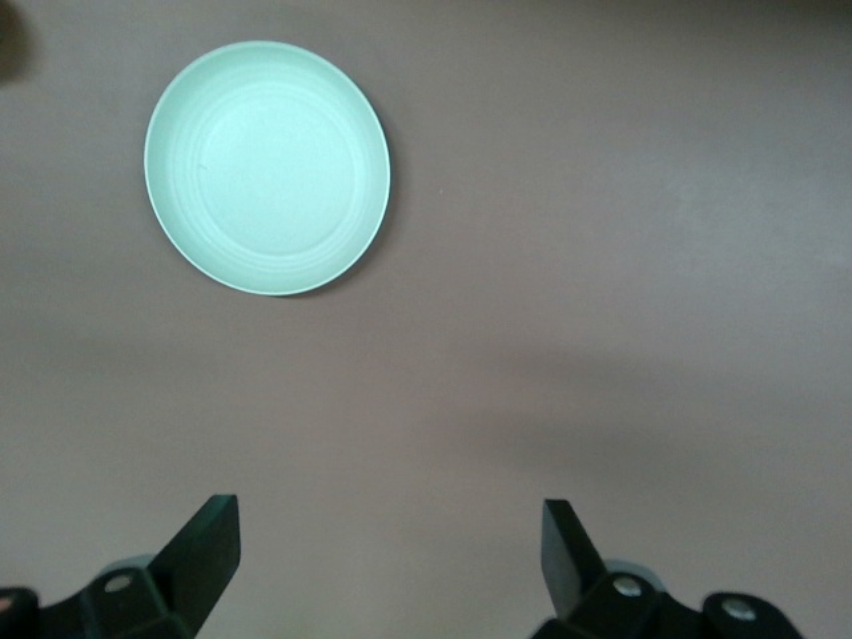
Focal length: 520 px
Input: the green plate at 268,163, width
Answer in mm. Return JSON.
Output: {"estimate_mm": 229}
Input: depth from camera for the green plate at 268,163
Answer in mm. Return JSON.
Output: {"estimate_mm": 496}
